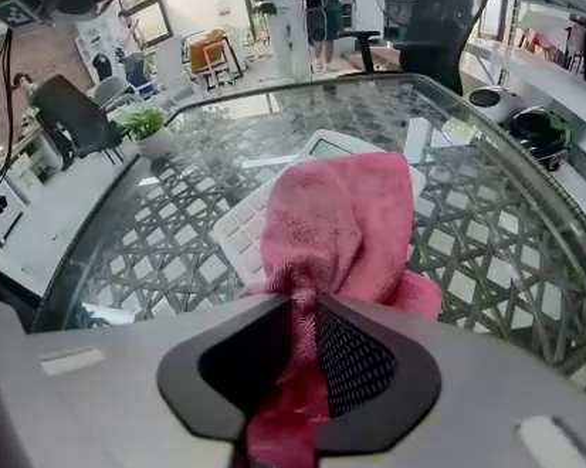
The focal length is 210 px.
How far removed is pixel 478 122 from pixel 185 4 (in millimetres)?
5264

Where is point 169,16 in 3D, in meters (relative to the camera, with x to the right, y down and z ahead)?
(-2.616, -4.135, 2.525)

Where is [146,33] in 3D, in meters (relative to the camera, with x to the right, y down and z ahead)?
(-3.264, -4.020, 2.756)

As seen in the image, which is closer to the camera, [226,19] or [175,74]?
[175,74]

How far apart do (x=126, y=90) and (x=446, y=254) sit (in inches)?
80.40

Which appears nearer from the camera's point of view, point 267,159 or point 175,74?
point 267,159

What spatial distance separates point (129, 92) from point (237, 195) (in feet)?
5.95

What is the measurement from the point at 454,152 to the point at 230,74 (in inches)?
153.95

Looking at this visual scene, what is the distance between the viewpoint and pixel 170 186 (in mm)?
279

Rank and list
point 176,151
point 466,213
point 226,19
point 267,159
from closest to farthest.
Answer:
point 466,213, point 267,159, point 176,151, point 226,19

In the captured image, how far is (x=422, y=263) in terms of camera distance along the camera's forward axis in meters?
0.16

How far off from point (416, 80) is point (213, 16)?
470.9cm

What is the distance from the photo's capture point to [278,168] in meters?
0.27

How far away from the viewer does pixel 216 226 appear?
0.19 m

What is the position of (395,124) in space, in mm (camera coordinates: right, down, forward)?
(162, -169, 282)

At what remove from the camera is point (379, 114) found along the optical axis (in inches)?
12.01

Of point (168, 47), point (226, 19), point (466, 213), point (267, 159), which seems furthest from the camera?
point (226, 19)

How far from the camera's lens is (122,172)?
30.9 cm

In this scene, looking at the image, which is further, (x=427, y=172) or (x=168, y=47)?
(x=168, y=47)

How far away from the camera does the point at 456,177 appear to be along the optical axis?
0.660 feet

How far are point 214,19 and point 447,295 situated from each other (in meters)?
5.04

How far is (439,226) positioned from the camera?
175 millimetres

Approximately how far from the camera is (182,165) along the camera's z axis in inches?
12.08
